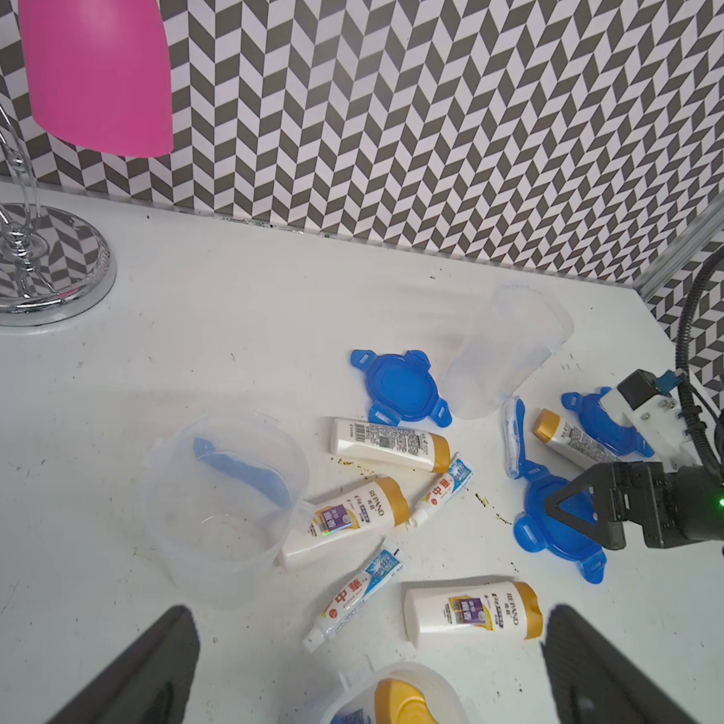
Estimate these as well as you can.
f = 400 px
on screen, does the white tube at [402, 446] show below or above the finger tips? above
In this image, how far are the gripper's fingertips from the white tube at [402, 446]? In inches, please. 12.0
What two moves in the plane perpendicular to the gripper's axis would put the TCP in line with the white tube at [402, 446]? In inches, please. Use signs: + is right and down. [2.0, 5.5]
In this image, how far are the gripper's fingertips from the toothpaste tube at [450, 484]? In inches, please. 12.9
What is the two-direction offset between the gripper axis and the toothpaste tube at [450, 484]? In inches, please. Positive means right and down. [3.9, 6.9]
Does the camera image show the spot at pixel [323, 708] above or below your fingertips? below
